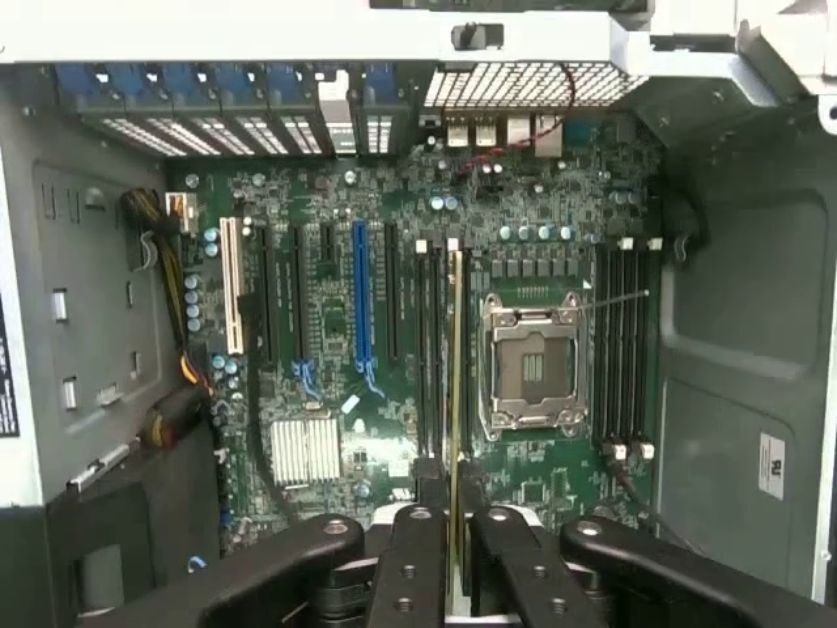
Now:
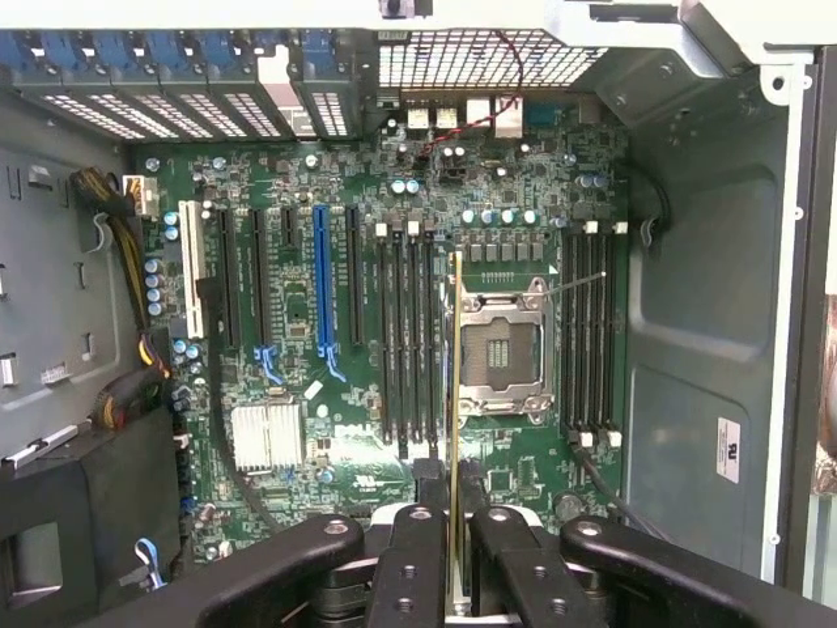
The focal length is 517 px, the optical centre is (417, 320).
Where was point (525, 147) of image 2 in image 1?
[561, 164]
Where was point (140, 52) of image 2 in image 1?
[203, 78]
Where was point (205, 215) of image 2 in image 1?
[246, 231]
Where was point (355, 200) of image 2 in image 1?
[392, 216]
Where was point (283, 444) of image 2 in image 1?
[320, 458]
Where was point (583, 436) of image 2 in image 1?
[617, 449]
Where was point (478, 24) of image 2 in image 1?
[544, 56]
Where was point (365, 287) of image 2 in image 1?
[402, 302]
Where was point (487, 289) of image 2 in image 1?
[522, 304]
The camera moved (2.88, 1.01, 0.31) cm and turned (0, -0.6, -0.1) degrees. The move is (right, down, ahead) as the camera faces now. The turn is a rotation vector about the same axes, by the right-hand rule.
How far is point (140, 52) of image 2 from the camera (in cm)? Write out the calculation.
Same point in image 1: (203, 78)
Lens distortion: small
With the camera's turn undone = (203, 78) rotated by (0, 0.6, 0.1) degrees = (210, 79)
Disparity in x = 210 − 140 = 70 px
Pixels from centre = 210 − 417 = -207 px
Depth = (focal length × move right − pixels from centre × move ahead) ÷ disparity = (517 × 2.88 − (-207) × 0.31) ÷ 70 = (1488.96 − (-64.17)) ÷ 70 = 1553.13 ÷ 70 = 22.2 cm
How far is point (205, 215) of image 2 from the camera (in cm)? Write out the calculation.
Same point in image 1: (246, 231)
Lens distortion: small
With the camera's turn undone = (246, 231) rotated by (0, 0.6, 0.1) degrees = (252, 231)
Disparity in x = 252 − 205 = 47 px
Pixels from centre = 252 − 417 = -165 px
Depth = (focal length × move right − pixels from centre × move ahead) ÷ disparity = (517 × 2.88 − (-165) × 0.31) ÷ 47 = (1488.96 − (-51.15)) ÷ 47 = 1540.11 ÷ 47 = 32.8 cm
